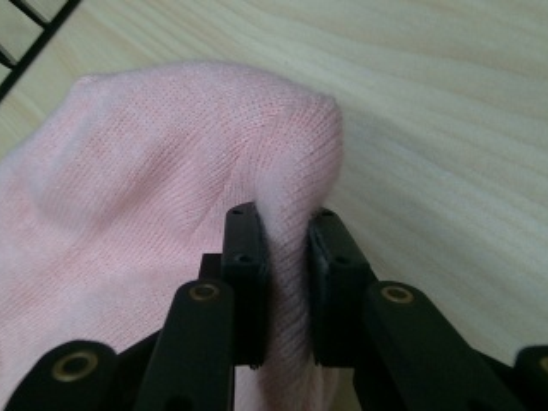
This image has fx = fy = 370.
The pink beanie @ (119,223) appears at a camera distance of 123 millimetres.
Looking through the camera, the spot at pixel (2,225) is about 148 millimetres away.
The distance from the pink beanie @ (119,223) to the spot at pixel (331,285) is 82 millimetres.
The estimated distance from the spot at pixel (521,317) to the spot at pixel (2,225) is 198 millimetres.
Measured from the camera, the spot at pixel (261,235) is 87 millimetres away.
From the lens, the spot at pixel (468,65) is about 148 millimetres away.
Comparing the spot at pixel (521,317) with the spot at pixel (331,285), the object at greater depth is the spot at pixel (521,317).
